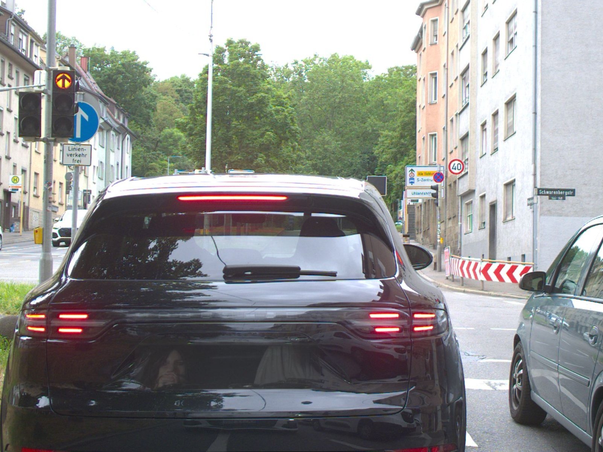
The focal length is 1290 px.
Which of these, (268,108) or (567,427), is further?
(268,108)

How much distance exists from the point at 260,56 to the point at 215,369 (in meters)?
59.1

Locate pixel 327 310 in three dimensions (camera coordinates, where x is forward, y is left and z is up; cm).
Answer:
(498, -10, -32)

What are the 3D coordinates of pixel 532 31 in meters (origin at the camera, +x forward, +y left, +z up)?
(39.74, -7.12, 5.95)

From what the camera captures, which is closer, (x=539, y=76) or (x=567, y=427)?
(x=567, y=427)

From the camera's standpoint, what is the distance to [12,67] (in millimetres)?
76545

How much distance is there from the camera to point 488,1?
50.4 m

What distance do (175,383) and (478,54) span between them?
48.3 m

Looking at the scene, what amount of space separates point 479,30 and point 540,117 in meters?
15.3

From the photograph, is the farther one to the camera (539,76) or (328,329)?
(539,76)

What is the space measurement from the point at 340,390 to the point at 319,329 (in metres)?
0.25

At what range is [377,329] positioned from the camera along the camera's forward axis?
4923mm

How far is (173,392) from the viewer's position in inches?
190

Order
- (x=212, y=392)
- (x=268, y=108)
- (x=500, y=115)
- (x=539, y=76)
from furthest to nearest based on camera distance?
(x=268, y=108)
(x=500, y=115)
(x=539, y=76)
(x=212, y=392)

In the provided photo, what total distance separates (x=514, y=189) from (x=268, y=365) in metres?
39.0

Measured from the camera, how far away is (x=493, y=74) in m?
49.0

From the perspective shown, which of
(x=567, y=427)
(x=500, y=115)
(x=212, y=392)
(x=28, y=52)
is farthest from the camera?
(x=28, y=52)

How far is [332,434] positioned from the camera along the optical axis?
4.90 meters

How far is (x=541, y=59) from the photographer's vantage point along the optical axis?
126 feet

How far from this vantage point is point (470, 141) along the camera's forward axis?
5391 cm

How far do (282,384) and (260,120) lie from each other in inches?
2349

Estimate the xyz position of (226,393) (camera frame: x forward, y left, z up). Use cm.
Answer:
(494, 29, -64)

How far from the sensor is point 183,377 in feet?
15.9
